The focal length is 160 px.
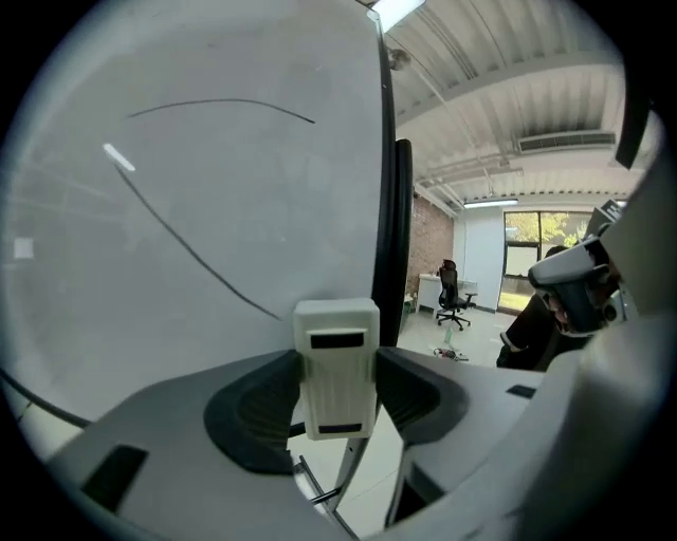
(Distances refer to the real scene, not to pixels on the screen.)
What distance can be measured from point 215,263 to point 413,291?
142.72 inches

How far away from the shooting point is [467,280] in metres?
3.351

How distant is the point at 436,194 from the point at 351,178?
424.8 cm

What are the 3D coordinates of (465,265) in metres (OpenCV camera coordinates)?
(3.278, -0.041, 3.479)

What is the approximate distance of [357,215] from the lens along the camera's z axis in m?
0.138

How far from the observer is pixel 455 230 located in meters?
3.678

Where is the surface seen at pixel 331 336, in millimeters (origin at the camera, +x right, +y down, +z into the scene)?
(-4, 41, 90)

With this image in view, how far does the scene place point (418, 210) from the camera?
10.503ft

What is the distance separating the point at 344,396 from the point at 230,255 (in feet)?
0.393

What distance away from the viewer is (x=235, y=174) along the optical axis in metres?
0.085

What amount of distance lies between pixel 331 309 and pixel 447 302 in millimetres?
3156

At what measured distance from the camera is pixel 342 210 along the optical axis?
0.425 feet

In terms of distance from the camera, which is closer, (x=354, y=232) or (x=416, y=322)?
(x=354, y=232)

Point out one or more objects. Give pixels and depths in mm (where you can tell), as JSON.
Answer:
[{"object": "whiteboard", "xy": [181, 318]}, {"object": "eraser", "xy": [336, 354], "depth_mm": 90}]

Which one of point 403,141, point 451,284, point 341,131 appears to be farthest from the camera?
point 451,284

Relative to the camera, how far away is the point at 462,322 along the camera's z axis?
2.472 meters

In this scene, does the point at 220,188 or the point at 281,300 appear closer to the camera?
the point at 220,188

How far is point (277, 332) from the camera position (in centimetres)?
11.9
